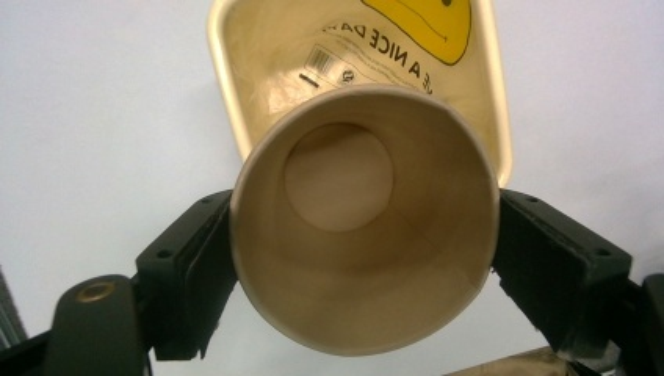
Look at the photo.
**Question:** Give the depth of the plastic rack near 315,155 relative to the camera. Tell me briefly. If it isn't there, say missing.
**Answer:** missing

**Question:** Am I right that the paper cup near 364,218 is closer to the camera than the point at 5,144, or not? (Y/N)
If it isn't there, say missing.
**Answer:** Y.

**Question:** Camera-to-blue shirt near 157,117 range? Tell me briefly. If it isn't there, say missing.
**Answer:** missing

